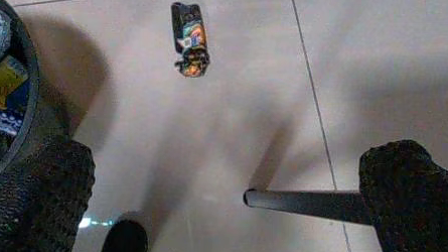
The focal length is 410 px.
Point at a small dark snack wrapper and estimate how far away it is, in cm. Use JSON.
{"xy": [190, 37], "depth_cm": 67.7}
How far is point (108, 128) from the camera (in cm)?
66.5
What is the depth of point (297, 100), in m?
0.707
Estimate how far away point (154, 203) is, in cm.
65.5
